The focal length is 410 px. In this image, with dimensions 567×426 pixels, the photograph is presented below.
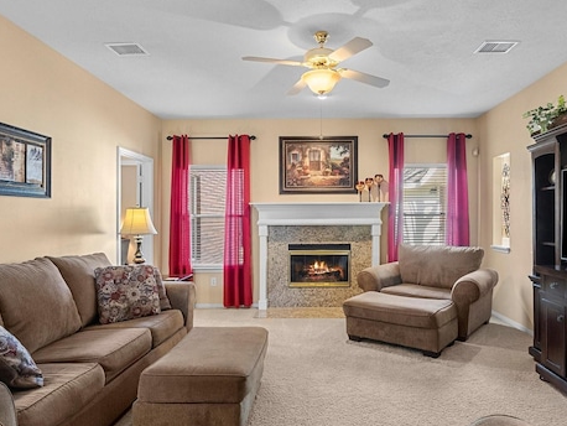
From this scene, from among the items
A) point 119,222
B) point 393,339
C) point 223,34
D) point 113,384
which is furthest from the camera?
point 119,222

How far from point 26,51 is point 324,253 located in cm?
401

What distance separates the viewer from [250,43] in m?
3.37

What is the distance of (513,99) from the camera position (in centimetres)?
466

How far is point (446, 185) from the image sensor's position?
5.83 metres

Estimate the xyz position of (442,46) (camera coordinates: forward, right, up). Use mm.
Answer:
(3318, 1325, 1380)

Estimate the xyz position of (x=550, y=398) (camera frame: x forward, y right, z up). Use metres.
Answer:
(2.78, 1.92, -1.33)

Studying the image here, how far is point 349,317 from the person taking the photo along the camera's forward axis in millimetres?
4213

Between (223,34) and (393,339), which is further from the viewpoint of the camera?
(393,339)

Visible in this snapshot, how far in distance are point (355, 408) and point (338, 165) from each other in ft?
12.4

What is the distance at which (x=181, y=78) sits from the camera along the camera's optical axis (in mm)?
4295

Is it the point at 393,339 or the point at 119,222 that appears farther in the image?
the point at 119,222

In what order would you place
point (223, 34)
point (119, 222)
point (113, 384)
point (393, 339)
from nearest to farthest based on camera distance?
point (113, 384), point (223, 34), point (393, 339), point (119, 222)

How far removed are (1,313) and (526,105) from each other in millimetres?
5055

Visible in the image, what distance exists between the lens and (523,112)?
4440 mm

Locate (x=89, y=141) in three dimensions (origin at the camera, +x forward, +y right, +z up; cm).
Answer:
(426, -193, 71)

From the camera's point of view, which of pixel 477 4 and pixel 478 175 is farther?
pixel 478 175

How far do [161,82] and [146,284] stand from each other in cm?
216

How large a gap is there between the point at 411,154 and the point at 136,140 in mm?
3754

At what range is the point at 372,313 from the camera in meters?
4.04

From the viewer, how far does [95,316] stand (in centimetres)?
345

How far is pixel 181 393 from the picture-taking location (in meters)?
2.24

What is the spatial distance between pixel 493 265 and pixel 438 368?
244 cm
